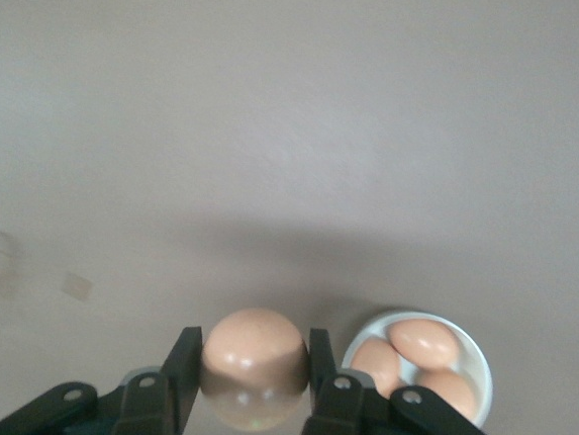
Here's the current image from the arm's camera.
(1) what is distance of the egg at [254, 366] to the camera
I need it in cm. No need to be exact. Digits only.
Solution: 14
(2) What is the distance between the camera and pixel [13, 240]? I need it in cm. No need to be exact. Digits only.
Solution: 40
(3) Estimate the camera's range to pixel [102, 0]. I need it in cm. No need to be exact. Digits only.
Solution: 37
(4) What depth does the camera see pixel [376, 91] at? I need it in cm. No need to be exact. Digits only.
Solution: 36
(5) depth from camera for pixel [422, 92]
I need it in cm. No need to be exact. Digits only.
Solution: 35
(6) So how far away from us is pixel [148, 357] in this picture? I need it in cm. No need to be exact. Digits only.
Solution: 39
